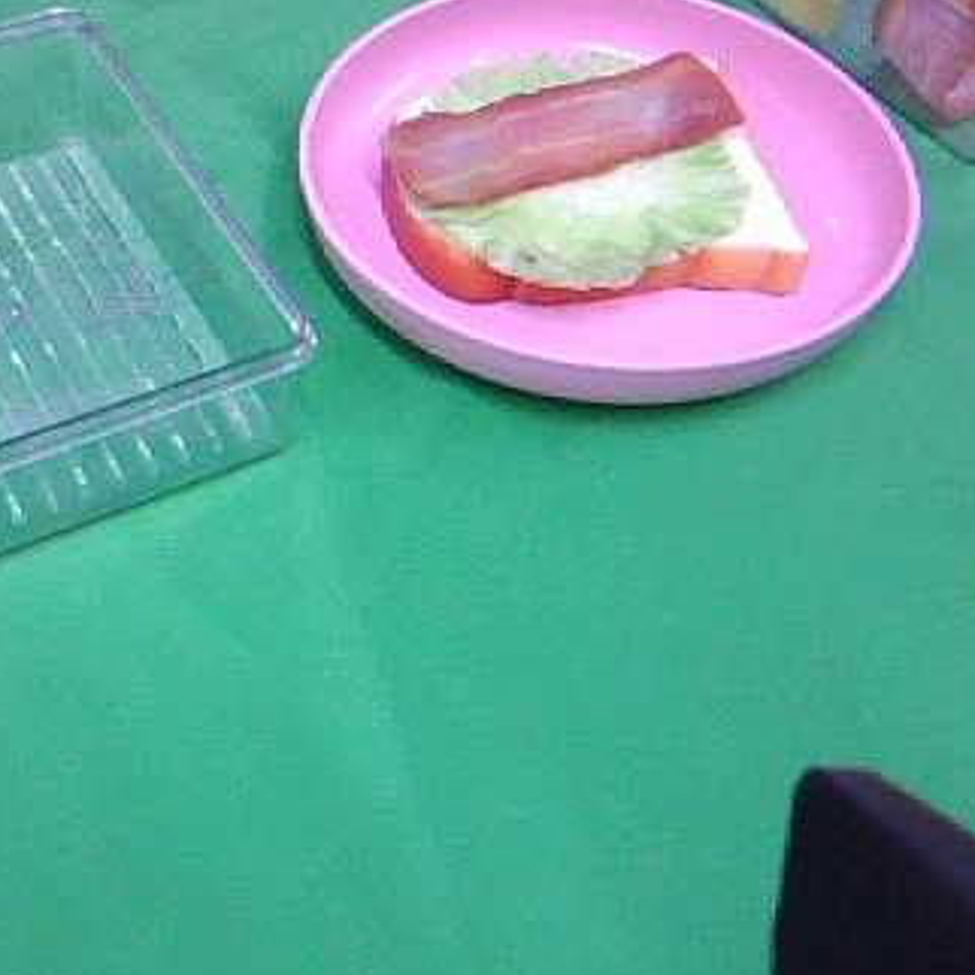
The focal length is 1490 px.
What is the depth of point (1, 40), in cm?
53.0
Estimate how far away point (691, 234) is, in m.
0.50
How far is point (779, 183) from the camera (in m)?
0.54
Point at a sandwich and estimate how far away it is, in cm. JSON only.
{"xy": [588, 177], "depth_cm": 51.6}
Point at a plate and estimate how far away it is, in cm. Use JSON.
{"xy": [825, 134], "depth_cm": 54.6}
